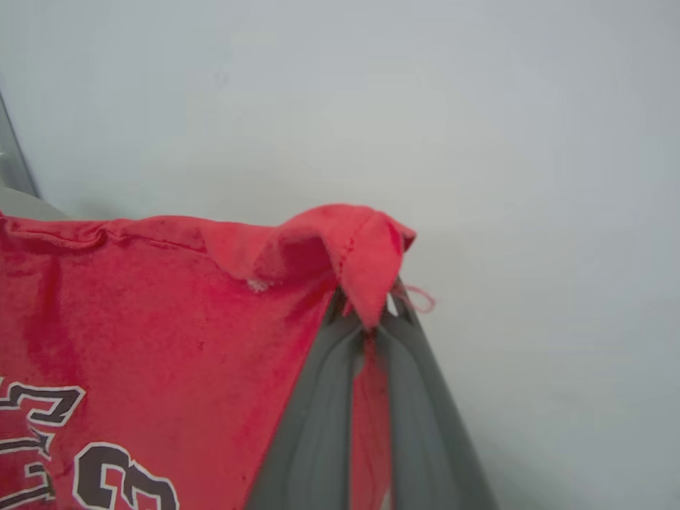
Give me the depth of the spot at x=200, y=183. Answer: About 53.3 cm.
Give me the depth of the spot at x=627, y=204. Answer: About 27.4 cm.
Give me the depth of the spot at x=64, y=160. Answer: About 71.4 cm.
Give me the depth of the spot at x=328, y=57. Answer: About 35.2 cm.
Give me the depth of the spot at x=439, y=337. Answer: About 44.3 cm.
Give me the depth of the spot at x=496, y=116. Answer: About 29.7 cm.
